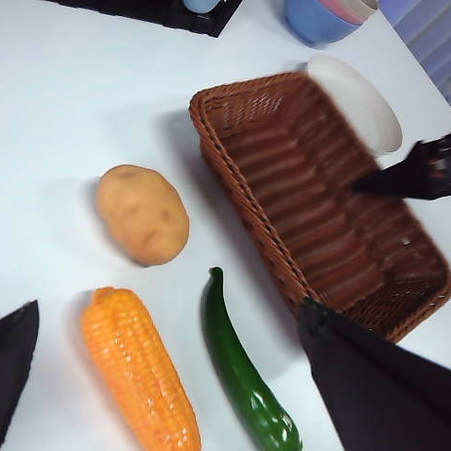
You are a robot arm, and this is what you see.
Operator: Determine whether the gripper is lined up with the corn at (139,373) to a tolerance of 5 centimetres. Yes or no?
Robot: No.
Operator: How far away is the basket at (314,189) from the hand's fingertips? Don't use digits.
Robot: Forty-two centimetres.
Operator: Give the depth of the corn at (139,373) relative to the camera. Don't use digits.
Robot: Twenty-eight centimetres.
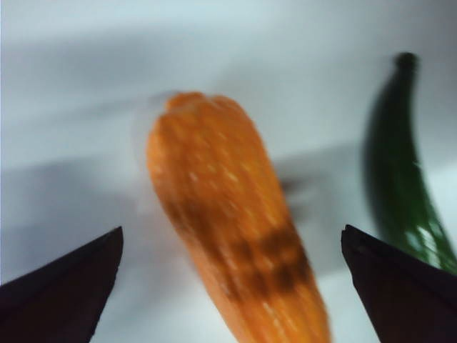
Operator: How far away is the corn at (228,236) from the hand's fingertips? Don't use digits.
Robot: One centimetre.
